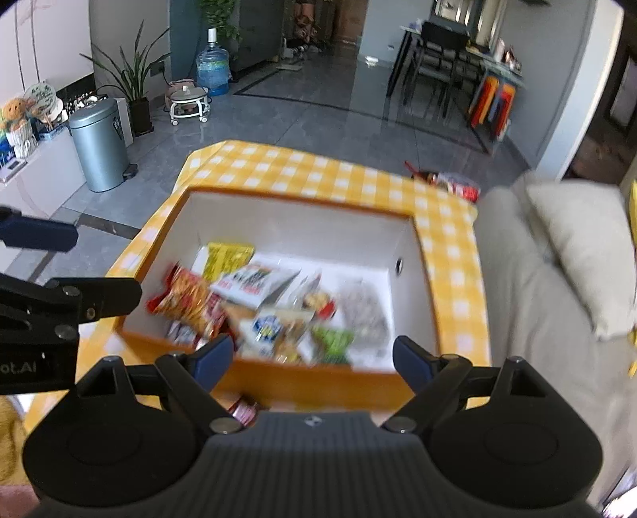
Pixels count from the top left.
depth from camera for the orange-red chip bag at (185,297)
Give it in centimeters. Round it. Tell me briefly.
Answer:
Estimated at 29 centimetres.
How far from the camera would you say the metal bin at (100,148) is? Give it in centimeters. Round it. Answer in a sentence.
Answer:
I'd estimate 96 centimetres.
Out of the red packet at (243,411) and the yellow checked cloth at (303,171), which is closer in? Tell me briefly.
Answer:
Looks like the red packet.
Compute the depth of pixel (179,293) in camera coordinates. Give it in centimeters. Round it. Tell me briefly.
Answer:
Around 29 centimetres.
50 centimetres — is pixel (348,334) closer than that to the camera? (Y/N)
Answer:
Y
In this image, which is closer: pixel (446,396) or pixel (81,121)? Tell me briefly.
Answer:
pixel (446,396)
